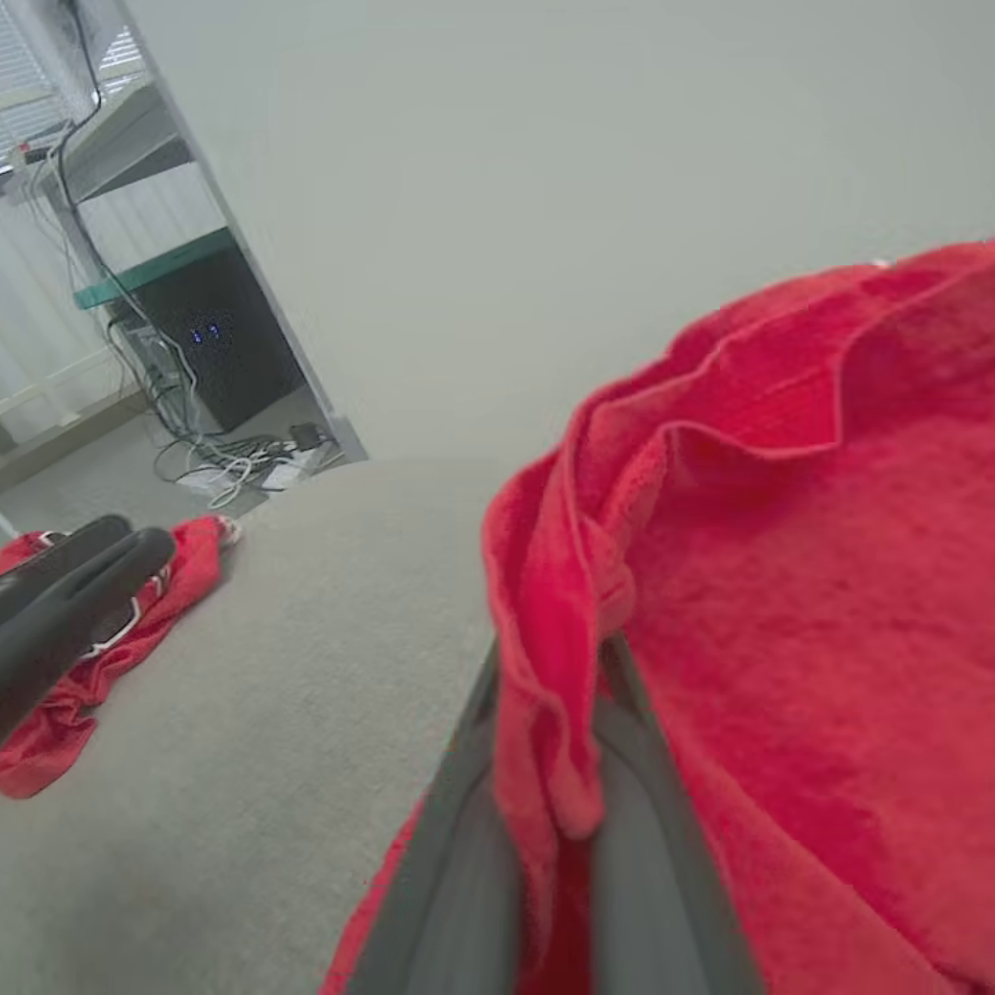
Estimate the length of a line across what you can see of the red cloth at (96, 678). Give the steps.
Physical span ≈ 21.2 cm
Endpoints: (4, 793), (224, 520)
Span in pixels = √((224 − 4)² + (793 − 520)²) = 351 px
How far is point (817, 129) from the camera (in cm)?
50.8
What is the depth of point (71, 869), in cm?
27.6
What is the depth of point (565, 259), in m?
0.706
